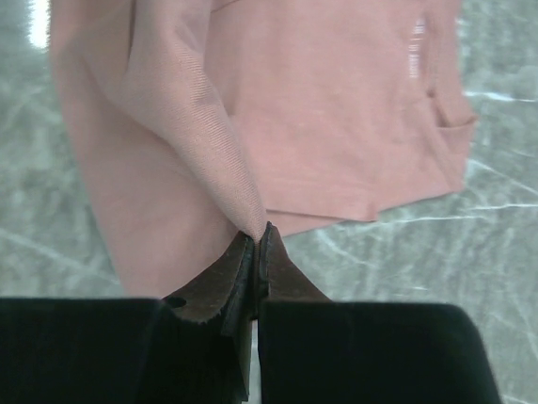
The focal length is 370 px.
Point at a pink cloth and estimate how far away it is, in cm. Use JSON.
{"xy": [237, 96], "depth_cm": 24.7}
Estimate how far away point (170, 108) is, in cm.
14.3
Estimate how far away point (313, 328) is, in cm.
3.2
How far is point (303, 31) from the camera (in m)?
0.25
